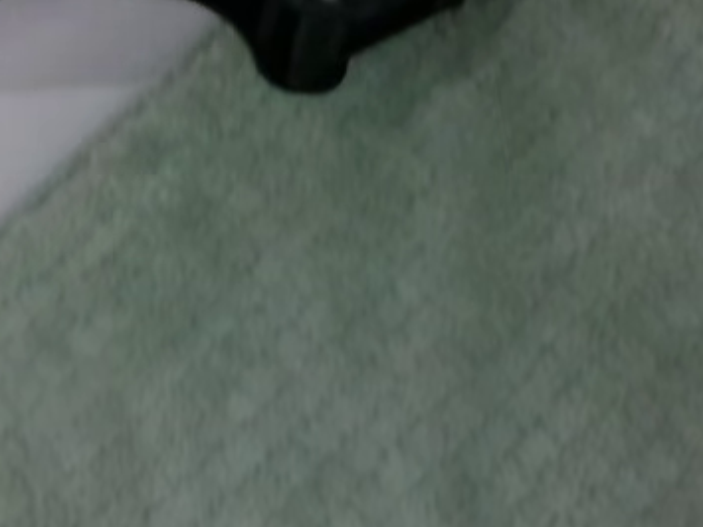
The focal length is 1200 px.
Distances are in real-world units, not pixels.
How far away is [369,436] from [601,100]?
0.090 metres

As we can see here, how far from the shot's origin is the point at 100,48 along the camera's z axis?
29.2 centimetres

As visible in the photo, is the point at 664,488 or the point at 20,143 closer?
the point at 664,488

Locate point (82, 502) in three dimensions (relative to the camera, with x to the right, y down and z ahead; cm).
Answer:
(-5.7, 5.1, 25.8)

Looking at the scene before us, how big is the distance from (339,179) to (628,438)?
8.5 cm

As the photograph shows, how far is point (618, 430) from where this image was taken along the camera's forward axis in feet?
0.800

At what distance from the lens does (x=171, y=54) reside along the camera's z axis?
289mm

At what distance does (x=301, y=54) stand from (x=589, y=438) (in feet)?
0.323

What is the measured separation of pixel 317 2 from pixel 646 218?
0.094m

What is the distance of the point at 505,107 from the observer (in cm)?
26.8

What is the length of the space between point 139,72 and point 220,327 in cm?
6.8

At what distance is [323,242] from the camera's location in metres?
0.266

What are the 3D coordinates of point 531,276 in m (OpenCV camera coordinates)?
(0.039, 0.003, 0.256)

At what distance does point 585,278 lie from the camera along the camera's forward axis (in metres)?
0.254

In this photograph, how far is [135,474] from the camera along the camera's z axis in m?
0.258

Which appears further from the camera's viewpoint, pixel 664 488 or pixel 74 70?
pixel 74 70

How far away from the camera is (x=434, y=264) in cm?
26.0

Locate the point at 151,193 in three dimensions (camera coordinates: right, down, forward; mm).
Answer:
(-46, -16, 276)

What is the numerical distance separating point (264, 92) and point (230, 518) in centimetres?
9.7

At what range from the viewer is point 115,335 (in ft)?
0.878
